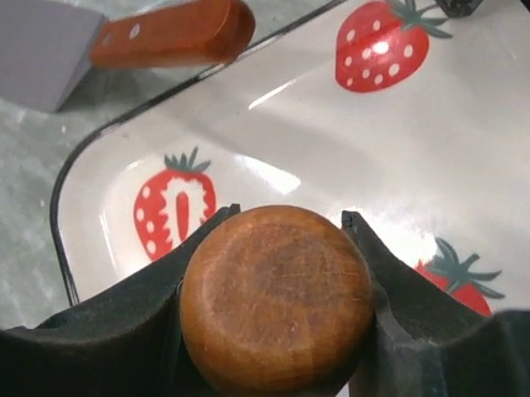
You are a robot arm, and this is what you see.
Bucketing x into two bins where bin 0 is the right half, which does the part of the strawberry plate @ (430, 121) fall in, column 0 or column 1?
column 0
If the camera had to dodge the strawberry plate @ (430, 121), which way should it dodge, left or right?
left
